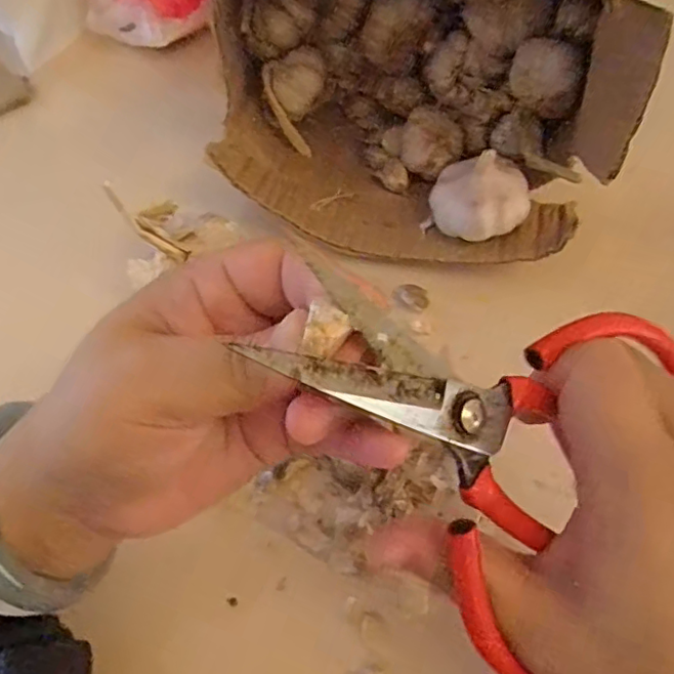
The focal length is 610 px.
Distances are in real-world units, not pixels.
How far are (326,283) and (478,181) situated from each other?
0.714 feet

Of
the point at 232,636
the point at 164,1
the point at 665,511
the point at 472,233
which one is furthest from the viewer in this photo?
the point at 164,1

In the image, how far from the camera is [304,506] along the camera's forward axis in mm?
305

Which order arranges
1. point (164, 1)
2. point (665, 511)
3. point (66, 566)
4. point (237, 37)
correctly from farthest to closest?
point (164, 1) → point (237, 37) → point (66, 566) → point (665, 511)

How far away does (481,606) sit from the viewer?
178 millimetres

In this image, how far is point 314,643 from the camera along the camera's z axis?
10.80 inches

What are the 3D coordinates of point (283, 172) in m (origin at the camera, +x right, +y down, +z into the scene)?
(-0.035, -0.108, 0.396)

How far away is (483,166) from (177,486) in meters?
0.240

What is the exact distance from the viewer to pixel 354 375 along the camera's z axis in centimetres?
15.4

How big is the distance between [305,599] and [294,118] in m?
0.301

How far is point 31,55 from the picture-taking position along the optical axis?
1.548 feet

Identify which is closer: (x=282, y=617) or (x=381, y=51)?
(x=282, y=617)

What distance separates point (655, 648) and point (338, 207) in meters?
0.294

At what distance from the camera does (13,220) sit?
48.7cm

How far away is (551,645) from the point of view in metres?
0.176

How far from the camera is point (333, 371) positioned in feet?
0.495

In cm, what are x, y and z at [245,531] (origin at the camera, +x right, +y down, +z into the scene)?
(-4.4, 9.4, 29.4)

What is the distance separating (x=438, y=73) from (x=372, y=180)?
82mm

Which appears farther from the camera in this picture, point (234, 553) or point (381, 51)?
point (381, 51)

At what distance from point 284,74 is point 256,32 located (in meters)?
0.031

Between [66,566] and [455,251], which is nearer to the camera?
[66,566]

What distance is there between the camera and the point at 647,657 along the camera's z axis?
16.5 cm

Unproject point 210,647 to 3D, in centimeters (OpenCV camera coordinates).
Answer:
(-5.7, 14.1, 27.5)
